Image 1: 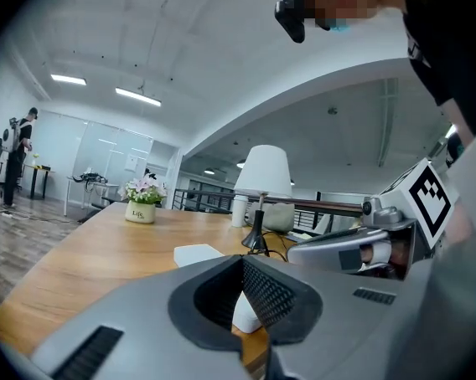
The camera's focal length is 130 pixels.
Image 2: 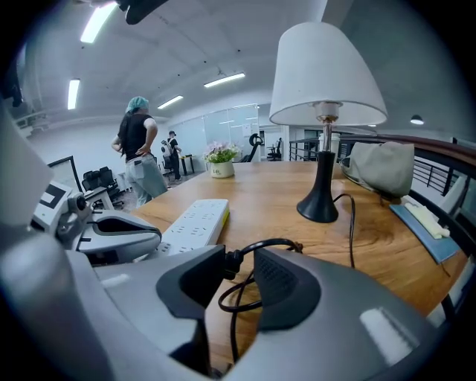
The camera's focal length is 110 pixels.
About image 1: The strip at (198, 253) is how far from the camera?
0.25 meters.
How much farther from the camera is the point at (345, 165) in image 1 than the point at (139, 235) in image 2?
3.74 meters.
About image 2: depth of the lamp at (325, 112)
0.14 meters.
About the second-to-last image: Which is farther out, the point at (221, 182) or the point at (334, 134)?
The point at (221, 182).
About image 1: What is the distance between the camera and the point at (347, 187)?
4.21 meters.
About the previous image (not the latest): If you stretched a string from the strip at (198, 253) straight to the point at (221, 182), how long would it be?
6.05 meters.
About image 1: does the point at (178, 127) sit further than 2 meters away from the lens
Yep.
